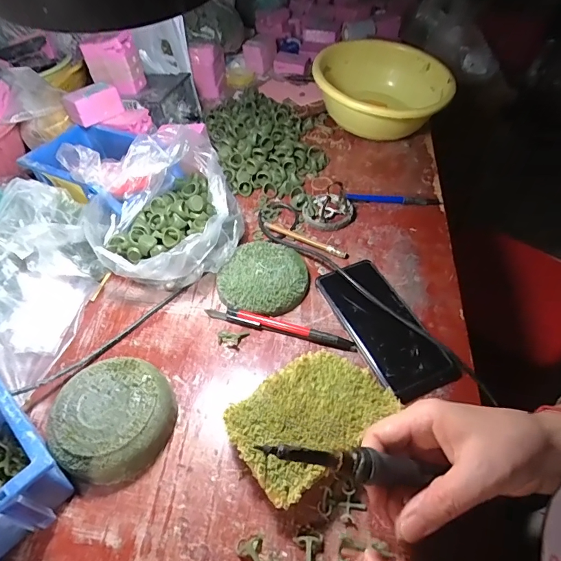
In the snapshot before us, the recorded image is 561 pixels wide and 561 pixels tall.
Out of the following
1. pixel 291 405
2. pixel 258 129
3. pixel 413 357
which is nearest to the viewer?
pixel 291 405

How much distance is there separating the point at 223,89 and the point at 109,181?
1.487 ft

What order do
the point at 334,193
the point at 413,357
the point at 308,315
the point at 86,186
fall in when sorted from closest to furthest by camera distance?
1. the point at 413,357
2. the point at 308,315
3. the point at 86,186
4. the point at 334,193

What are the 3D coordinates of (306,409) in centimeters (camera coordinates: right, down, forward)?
(2.2, 10.9, 33.3)

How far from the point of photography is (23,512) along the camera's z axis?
0.278 m

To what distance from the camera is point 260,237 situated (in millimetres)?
535

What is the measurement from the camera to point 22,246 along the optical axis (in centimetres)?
43.3

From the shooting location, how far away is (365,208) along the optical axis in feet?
1.868

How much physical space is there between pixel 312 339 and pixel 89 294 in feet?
0.886

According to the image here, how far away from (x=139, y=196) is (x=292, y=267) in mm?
222

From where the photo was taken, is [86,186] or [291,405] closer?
[291,405]

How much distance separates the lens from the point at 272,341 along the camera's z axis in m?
0.429

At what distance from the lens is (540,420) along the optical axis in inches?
10.68

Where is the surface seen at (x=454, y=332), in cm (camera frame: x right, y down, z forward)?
(18.8, 5.6, 42.7)

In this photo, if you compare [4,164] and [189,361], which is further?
[4,164]

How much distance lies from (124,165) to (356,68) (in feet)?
1.561

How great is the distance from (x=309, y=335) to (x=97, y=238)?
0.916 ft

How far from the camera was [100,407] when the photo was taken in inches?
13.65

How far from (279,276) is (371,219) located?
18.1 cm

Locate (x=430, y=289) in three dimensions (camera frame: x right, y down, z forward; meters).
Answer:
(0.176, 0.011, 0.466)

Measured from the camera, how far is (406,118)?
1.996 feet

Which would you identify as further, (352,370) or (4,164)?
(4,164)

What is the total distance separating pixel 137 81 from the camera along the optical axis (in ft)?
2.141
